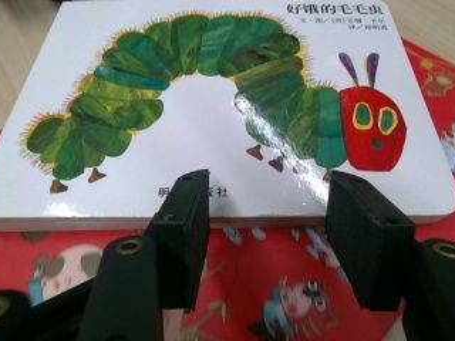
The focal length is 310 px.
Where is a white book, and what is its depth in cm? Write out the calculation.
Pixel: (222, 107)
Endpoints: (10, 117), (425, 106)
Span in the image = sqrt((425 - 10)**2 + (117 - 106)**2) = 415 px
Real span ~ 16.8 cm
Depth = focal length * real span / span in the image = 310 * 16.8 / 415 = 12.5 cm
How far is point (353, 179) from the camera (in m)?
0.087
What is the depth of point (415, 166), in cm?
10.5
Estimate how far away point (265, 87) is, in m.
0.133
